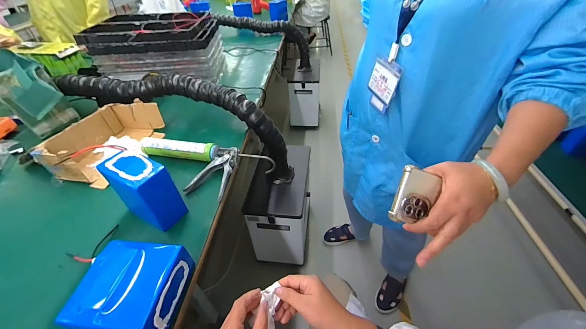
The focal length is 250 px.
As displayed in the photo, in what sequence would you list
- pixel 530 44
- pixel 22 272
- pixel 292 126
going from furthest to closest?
1. pixel 292 126
2. pixel 22 272
3. pixel 530 44

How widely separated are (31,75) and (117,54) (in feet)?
1.199

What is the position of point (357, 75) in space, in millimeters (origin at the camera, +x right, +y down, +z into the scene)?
(171, -238, 666)

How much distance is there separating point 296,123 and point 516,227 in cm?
156.8

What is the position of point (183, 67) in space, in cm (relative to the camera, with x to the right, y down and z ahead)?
(-47.8, -42.3, 109.0)

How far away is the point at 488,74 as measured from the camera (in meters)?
0.439

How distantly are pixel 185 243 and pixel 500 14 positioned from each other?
0.725m

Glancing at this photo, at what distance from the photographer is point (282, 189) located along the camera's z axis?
1068 mm

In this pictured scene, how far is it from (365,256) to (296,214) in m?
0.582

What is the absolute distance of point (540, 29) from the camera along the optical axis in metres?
0.370

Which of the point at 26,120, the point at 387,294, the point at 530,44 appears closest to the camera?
the point at 530,44

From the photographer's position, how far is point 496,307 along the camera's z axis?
1.210 m

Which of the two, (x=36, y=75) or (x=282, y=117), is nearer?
(x=36, y=75)

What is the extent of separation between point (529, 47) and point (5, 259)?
1100 mm

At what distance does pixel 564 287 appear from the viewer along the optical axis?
3.703ft

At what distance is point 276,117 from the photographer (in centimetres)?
287.5

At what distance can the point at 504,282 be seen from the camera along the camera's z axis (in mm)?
1237

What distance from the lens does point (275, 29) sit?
1.746 metres

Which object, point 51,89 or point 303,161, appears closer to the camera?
point 51,89

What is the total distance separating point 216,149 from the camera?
2.380 ft

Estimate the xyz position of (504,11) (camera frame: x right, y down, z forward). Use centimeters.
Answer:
(32.6, -23.7, 38.6)

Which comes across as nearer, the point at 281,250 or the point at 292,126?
the point at 281,250

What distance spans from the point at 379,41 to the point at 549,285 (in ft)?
4.757
